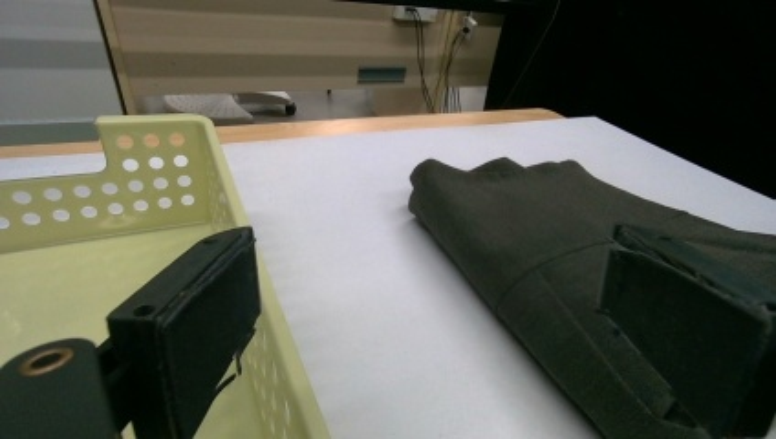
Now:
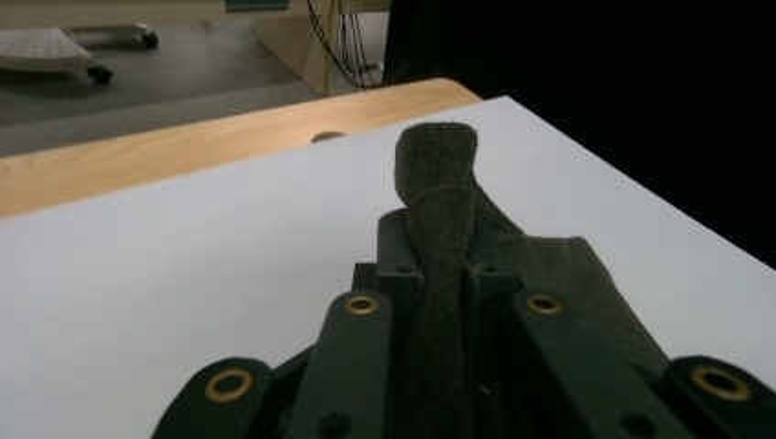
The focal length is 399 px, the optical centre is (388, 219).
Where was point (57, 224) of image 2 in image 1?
[322, 142]
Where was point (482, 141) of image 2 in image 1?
[573, 136]
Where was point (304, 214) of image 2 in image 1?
[455, 154]
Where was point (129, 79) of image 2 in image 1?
hidden
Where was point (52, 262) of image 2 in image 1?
[325, 155]
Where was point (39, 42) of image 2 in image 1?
[220, 108]
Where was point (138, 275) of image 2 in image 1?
[368, 165]
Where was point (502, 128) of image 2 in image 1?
[589, 131]
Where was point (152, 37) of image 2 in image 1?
[293, 107]
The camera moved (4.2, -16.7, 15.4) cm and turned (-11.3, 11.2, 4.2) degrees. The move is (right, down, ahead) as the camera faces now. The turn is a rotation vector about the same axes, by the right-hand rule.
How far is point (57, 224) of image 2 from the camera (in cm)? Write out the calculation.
Same point in image 1: (322, 142)
Lens distortion: small
Without the rotation = (322, 142) rotated by (11.3, -11.2, -4.2) degrees = (222, 58)
Disparity in y = 58 - 224 = -166 px
Pixels from centre = 58 - 219 = -161 px
Depth = (focal length × move down - pixels from centre × move ahead) / disparity = (399 × (-16.7) - (-161) × 15.4) / (-166) = (-6663.3 - (-2479.4)) / (-166) = -4183.9 / (-166) = 25.2 cm
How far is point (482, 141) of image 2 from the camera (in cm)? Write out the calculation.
Same point in image 1: (573, 136)
Lens distortion: small
Without the rotation = (573, 136) rotated by (11.3, -11.2, -4.2) degrees = (484, 47)
Disparity in y = 47 - 141 = -94 px
Pixels from centre = 47 - 219 = -172 px
Depth = (focal length × move down - pixels from centre × move ahead) / disparity = (399 × (-16.7) - (-172) × 15.4) / (-94) = (-6663.3 - (-2648.8)) / (-94) = -4014.5 / (-94) = 42.7 cm
